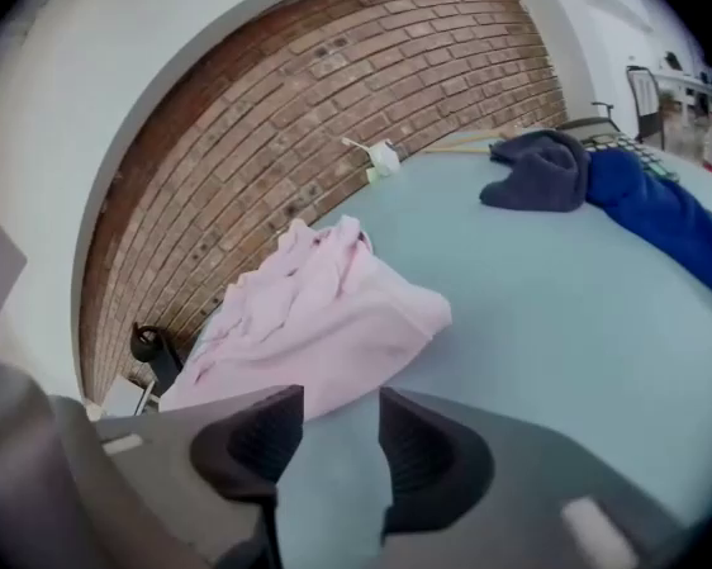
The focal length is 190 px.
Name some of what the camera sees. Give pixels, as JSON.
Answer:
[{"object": "plain white wall", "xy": [110, 71]}]

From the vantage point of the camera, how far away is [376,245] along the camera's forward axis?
11.02 inches

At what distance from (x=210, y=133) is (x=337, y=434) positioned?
0.781m

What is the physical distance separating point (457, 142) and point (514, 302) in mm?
525

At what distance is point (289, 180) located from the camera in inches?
21.59

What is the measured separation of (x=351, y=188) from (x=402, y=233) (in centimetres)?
42.7

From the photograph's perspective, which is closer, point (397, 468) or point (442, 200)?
point (397, 468)

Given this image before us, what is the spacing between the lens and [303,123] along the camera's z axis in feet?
1.539

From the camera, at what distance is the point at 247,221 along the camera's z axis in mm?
580

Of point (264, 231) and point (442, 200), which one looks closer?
point (442, 200)

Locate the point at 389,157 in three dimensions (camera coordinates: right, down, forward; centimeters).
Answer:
(9.8, -35.7, 48.6)

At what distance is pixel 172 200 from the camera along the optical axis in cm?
47.0

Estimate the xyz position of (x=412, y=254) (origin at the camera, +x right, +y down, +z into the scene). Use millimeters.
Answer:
(66, -36, 221)

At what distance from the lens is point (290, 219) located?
2.012 feet

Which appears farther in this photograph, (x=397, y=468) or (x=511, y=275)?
(x=511, y=275)

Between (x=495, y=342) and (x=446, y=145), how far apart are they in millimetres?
581

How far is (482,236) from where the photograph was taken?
17.7 cm

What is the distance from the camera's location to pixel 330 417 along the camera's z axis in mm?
133
